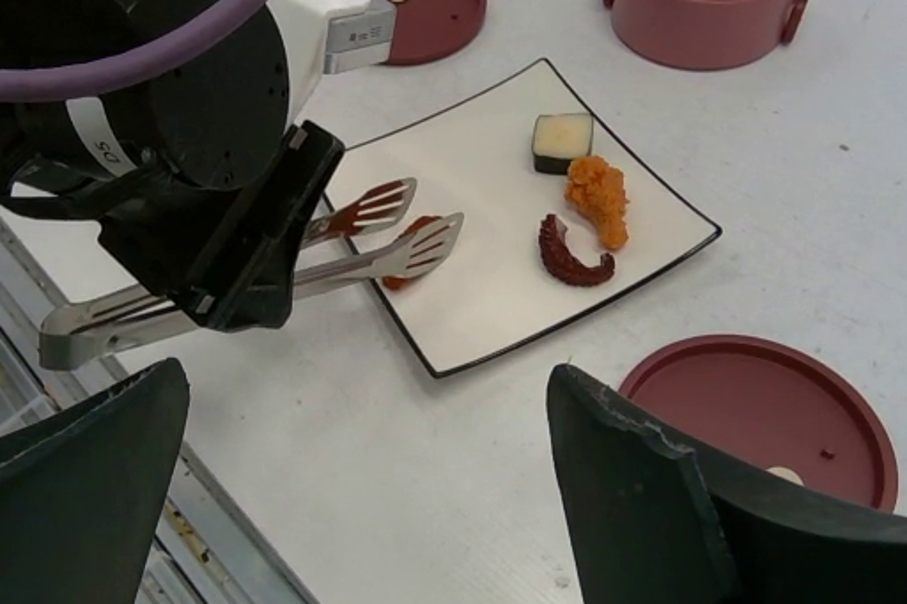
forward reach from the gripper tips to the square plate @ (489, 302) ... 8.2 inches
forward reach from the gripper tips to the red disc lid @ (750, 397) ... 5.2 inches
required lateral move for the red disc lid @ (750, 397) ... right
